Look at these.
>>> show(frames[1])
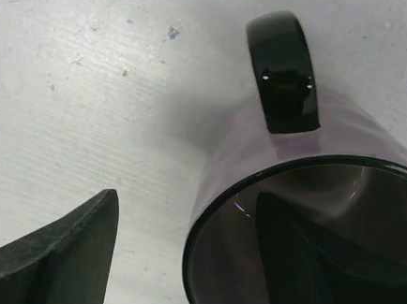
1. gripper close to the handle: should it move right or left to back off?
Left
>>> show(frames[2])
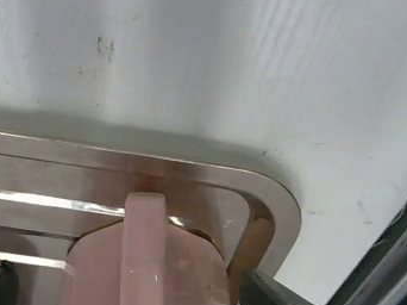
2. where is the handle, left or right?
Left
